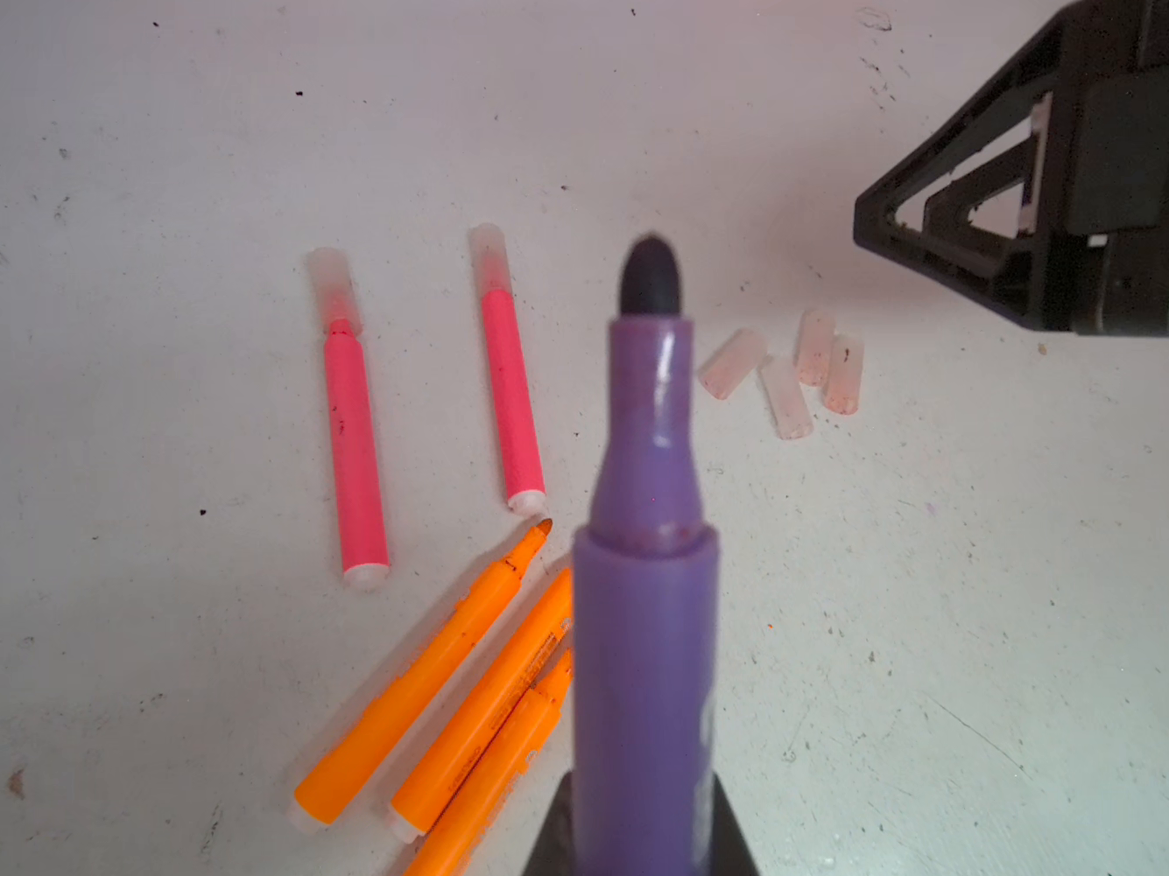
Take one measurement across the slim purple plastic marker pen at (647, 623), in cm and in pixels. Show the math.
Actual size ≈ 1.3 cm
Edges: (574, 623), (715, 623)
Apparent size = 715 − 574 = 141 px
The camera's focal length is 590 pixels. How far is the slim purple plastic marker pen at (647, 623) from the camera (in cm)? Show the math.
Depth = focal length × actual size ÷ apparent size = 590 × 1.3 ÷ 141 = 5.4 cm
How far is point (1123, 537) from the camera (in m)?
0.305
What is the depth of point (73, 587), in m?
0.201
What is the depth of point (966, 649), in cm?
26.3
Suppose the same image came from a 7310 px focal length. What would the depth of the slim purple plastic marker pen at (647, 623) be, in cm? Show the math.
Depth = focal length × actual size ÷ apparent size = 7310 × 1.3 ÷ 141 = 67.4 cm
